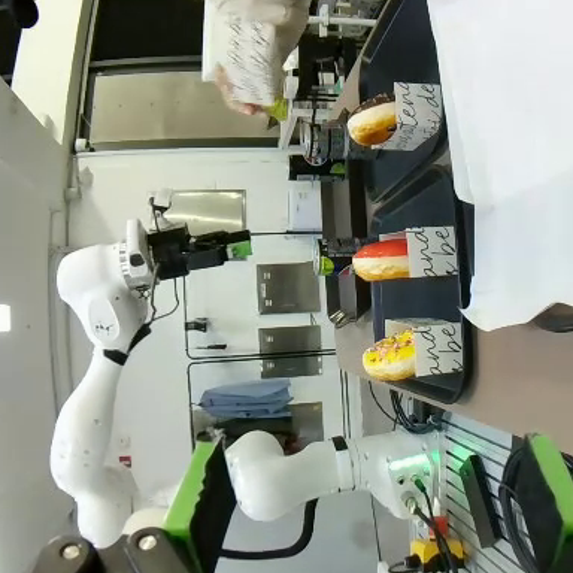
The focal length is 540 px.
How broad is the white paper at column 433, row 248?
roughly 5.2 cm

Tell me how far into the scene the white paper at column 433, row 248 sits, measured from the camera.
roughly 56.3 cm

